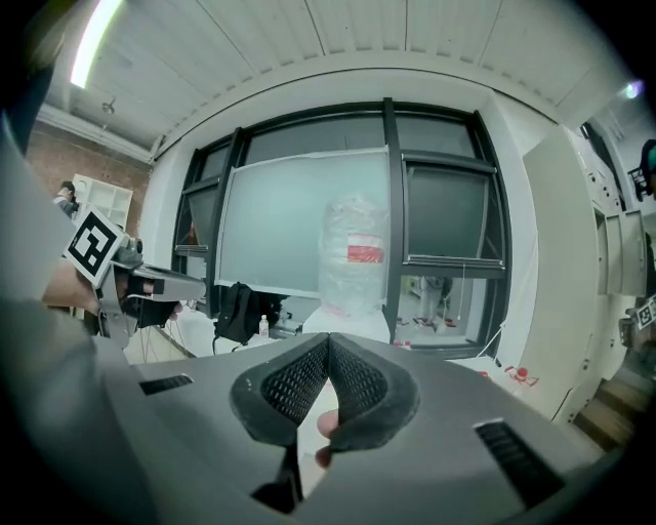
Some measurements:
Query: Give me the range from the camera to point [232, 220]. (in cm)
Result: 146 cm
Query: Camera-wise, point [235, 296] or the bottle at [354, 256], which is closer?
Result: The bottle at [354, 256]
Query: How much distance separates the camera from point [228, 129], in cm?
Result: 145 cm
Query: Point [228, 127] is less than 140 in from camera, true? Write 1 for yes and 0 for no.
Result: 1
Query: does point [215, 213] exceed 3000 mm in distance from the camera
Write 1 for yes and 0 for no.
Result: 0
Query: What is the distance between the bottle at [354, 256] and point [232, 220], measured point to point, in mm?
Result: 1489 mm
